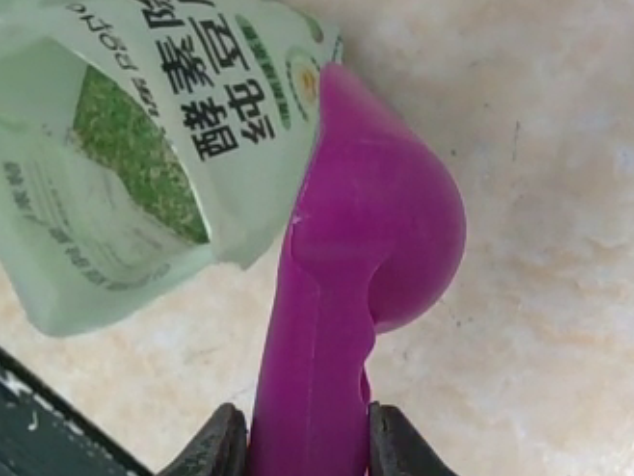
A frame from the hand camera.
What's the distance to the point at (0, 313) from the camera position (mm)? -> The camera is 594 mm from the point at (0, 313).
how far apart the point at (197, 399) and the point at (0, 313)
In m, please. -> Looks like 0.182 m.
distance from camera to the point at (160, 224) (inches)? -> Somewhere near 16.8 in.
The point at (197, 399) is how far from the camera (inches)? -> The point at (197, 399) sits about 21.0 in away.
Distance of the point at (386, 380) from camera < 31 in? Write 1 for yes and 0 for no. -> 1
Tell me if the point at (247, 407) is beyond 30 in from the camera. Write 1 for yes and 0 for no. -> 0
